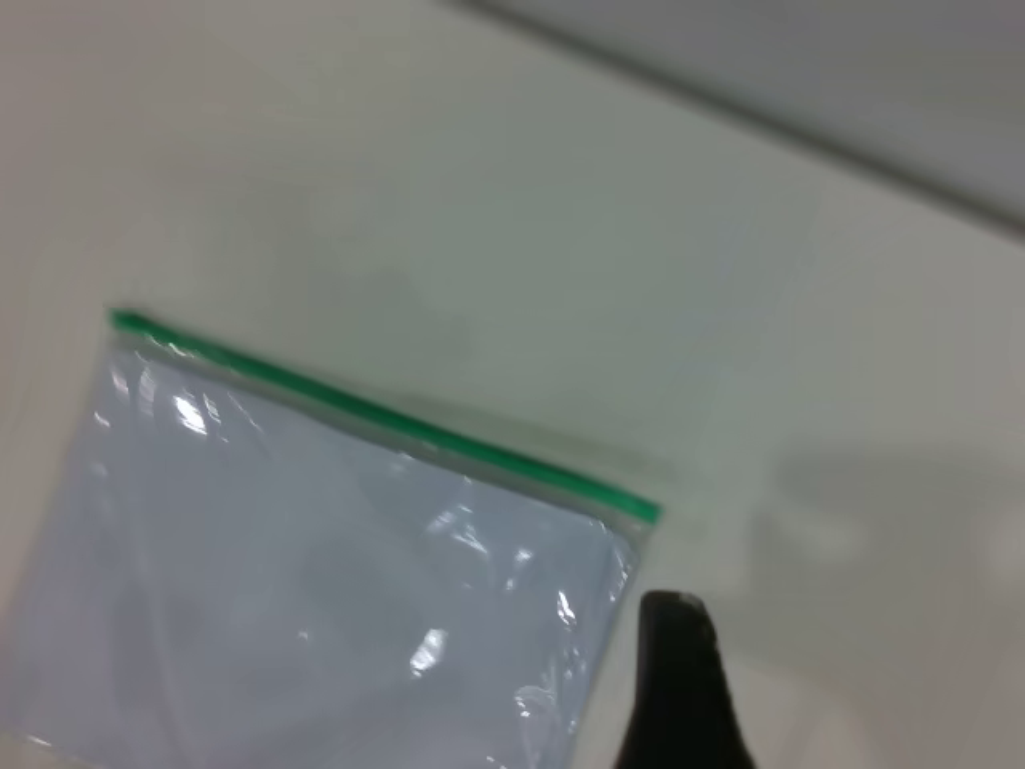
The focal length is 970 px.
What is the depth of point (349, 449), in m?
0.508
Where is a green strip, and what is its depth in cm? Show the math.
Location: (125, 321)
Edges: (111, 315), (659, 515)
Size in the image = sqrt((659 - 111)^2 + (515 - 315)^2) = 583 px
True size: about 31.7 cm
Depth = focal length * true size / size in the image = 970 * 31.7 / 583 = 52.7 cm
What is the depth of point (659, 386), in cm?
46.9
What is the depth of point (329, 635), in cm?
50.0
